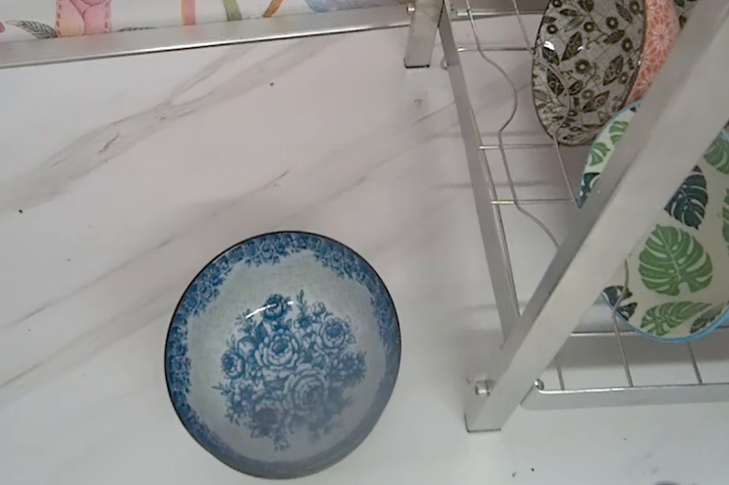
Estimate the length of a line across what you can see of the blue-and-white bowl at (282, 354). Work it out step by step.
Physical size ≈ 11.6 cm
Edge pixels: (181, 294), (383, 411)
Apparent size = √((383 − 181)² + (411 − 294)²) = 233 px
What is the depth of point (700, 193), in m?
0.344
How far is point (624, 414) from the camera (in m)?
0.384
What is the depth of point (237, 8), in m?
0.575
